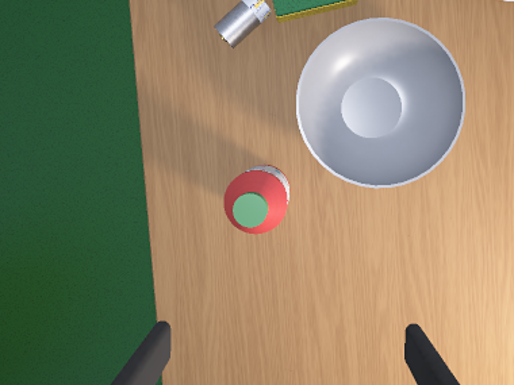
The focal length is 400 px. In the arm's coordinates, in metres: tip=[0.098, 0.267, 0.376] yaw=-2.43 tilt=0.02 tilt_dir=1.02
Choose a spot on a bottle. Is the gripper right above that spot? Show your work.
Bottle: at (256, 200)
Spot straight below the gripper: (296, 193)
Error right in the picture ~ -0.034 m
Error up in the picture ~ 0.014 m
Picture right, in the arm's axes = (cos(yaw), sin(yaw)) = (cos(-2.43), sin(-2.43)) = (-0.757, -0.653)
Picture up, in the arm's axes = (-sin(yaw), cos(yaw)) = (0.653, -0.757)
Move = error right * picture right + error up * picture up = -0.034 * (-0.757, -0.653) + 0.014 * (0.653, -0.757) = (0.035, 0.012) m
New position = tip + move = (0.098, 0.267) + (0.035, 0.012) = (0.133, 0.279) m
Distance to move = sqrt(0.035**2 + 0.012**2) = 0.037 m
Lined up (within 0.02 m)? 0.037 >= 0.02, so no
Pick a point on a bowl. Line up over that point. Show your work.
Bowl: at (380, 103)
Spot straight below the gripper: (296, 193)
Error right in the picture ~ 0.098 m
Error up in the picture ~ 0.112 m
Picture right, in the arm's axes = (cos(yaw), sin(yaw)) = (cos(-2.43), sin(-2.43)) = (-0.757, -0.653)
Picture up, in the arm's axes = (-sin(yaw), cos(yaw)) = (0.653, -0.757)
Move = error right * picture right + error up * picture up = 0.098 * (-0.757, -0.653) + 0.112 * (0.653, -0.757) = (-0.001, -0.149) m
New position = tip + move = (0.098, 0.267) + (-0.001, -0.149) = (0.097, 0.118) m
Distance to move = sqrt((-0.001)**2 + (-0.149)**2) = 0.149 m
Lined up before the move (within 0.02 m)? 0.149 >= 0.02, so no
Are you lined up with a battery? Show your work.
Battery: at (242, 19)
Spot straight below the gripper: (296, 193)
Error right in the picture ~ -0.064 m
Error up in the picture ~ 0.199 m
Picture right, in the arm's axes = (cos(yaw), sin(yaw)) = (cos(-2.43), sin(-2.43)) = (-0.757, -0.653)
Picture up, in the arm's axes = (-sin(yaw), cos(yaw)) = (0.653, -0.757)
Move = error right * picture right + error up * picture up = -0.064 * (-0.757, -0.653) + 0.199 * (0.653, -0.757) = (0.178, -0.109) m
New position = tip + move = (0.098, 0.267) + (0.178, -0.109) = (0.276, 0.158) m
Distance to move = sqrt(0.178**2 + (-0.109)**2) = 0.209 m
Lined up (within 0.02 m)? 0.209 >= 0.02, so no
